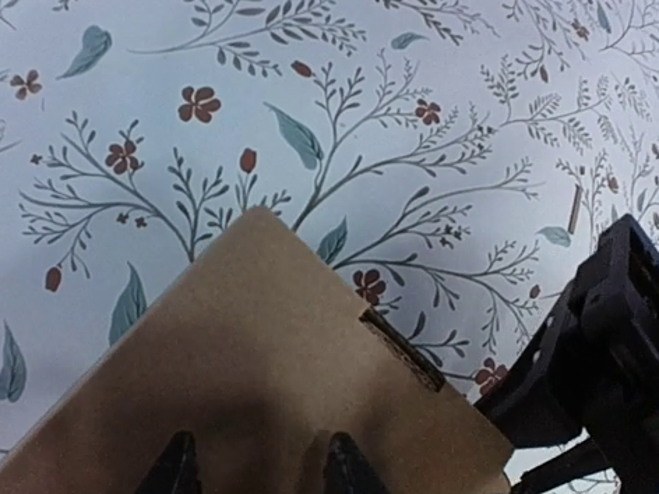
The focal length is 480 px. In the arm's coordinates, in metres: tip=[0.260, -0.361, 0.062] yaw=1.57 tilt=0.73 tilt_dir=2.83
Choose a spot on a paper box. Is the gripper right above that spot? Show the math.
Paper box: pixel (260, 356)
Where the gripper would land: (256, 450)
Gap right in the picture ~ 0.001 m
Gap up in the picture ~ 0.022 m
Picture right, in the arm's axes = (cos(yaw), sin(yaw)) = (cos(1.57), sin(1.57)) = (0.001, 1.000)
Picture up, in the arm's axes = (-sin(yaw), cos(yaw)) = (-1.000, 0.001)
Move = gap right * picture right + gap up * picture up = 0.001 * (0.001, 1.000) + 0.022 * (-1.000, 0.001) = (-0.022, 0.001) m
New position = tip + move = (0.260, -0.361) + (-0.022, 0.001) = (0.238, -0.360) m
Length of the move = sqrt((-0.022)**2 + 0.001**2) = 0.022 m
Lined up (within 0.02 m)? 0.022 >= 0.02, so no
